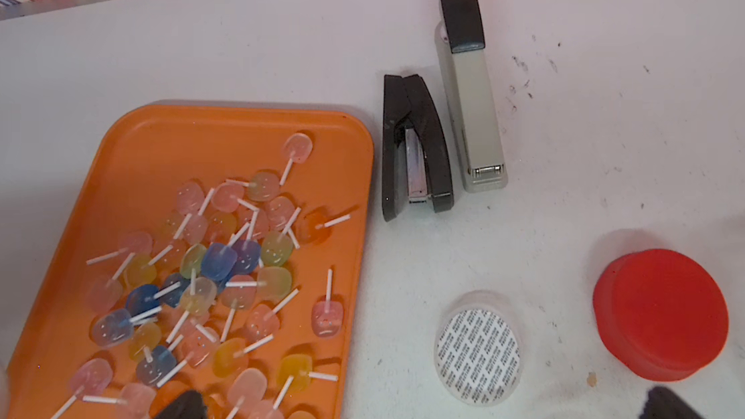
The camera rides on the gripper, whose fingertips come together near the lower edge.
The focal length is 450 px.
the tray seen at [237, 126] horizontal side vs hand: Left
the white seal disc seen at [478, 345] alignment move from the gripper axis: 3 cm to the right; 14 cm down
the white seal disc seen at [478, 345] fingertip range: 20 cm
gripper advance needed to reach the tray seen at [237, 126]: 28 cm
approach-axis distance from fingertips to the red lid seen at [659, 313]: 13 cm
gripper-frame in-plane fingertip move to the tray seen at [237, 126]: 16 cm to the left; 5 cm down
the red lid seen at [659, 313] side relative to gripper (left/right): Right
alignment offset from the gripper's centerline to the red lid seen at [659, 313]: 13 cm to the right; 10 cm down
